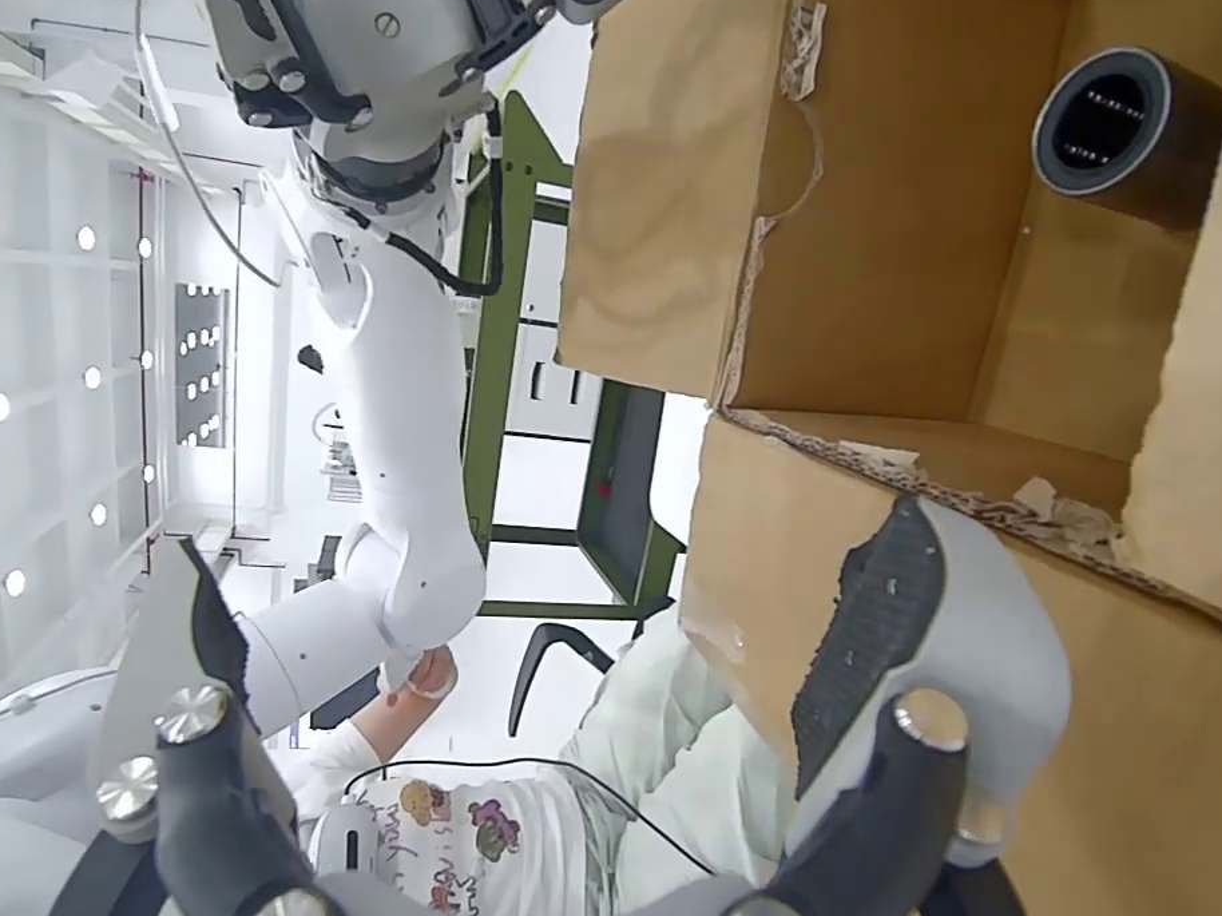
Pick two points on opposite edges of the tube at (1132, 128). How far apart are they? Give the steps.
Physical size ≈ 5.0 cm
Edges: (1107, 209), (1157, 53)
Apparent size = √((1157 − 1107)² + (209 − 53)²) = 164 px
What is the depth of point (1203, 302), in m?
0.123
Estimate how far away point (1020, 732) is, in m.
0.072
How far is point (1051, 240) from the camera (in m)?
0.297
